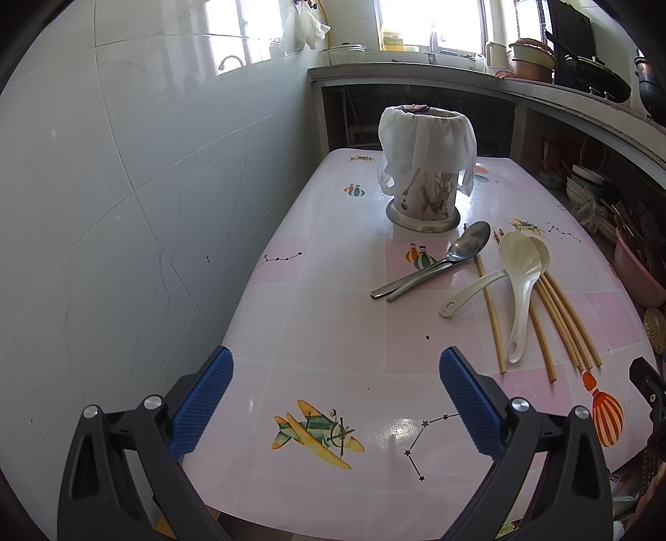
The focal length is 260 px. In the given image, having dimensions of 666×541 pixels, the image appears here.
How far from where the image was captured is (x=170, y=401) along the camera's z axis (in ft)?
0.216

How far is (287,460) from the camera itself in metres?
0.156

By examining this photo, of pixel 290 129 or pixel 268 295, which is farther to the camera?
pixel 290 129

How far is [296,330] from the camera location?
0.248m

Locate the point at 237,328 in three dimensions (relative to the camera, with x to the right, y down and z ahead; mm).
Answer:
(-102, 51, 257)

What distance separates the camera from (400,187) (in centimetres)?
30.6

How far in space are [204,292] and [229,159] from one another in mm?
344

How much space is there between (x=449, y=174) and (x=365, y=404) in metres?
0.289

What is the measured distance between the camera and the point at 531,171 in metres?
0.805

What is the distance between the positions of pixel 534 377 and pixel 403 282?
0.580 feet

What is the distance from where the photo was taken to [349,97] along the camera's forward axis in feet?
4.488

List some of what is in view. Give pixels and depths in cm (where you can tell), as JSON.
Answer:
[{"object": "pink table", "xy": [333, 316], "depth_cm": 25.7}, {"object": "tiled wall", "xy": [104, 187]}, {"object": "utensil cup", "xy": [427, 183], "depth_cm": 30.6}]

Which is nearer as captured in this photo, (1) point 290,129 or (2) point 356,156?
(2) point 356,156

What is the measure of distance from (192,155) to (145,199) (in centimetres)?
15.9

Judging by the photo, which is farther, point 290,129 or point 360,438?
point 290,129

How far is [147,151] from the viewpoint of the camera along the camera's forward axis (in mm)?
326

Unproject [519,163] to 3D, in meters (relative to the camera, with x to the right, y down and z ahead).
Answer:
(0.832, -0.524, 0.832)

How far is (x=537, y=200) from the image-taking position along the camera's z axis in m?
0.402
